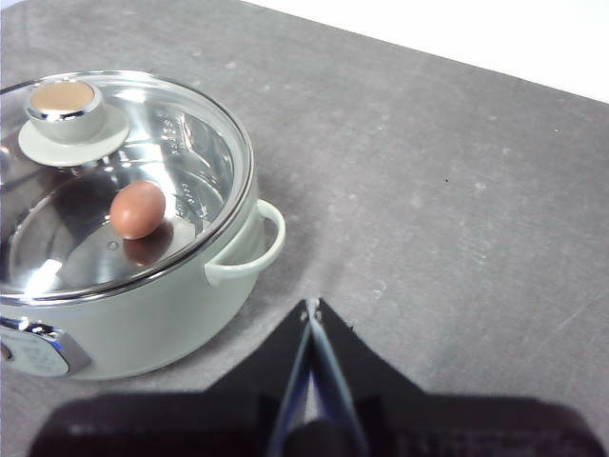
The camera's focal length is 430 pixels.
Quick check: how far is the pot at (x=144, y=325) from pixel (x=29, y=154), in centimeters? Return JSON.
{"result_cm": 13.5}
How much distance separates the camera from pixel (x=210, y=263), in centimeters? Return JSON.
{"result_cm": 29.2}
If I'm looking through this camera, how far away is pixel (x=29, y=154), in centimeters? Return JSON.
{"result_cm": 28.3}
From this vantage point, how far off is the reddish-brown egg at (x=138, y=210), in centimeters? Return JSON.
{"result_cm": 36.5}
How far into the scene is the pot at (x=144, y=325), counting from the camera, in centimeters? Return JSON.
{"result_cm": 29.0}
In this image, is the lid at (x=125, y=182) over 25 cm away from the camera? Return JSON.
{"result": true}
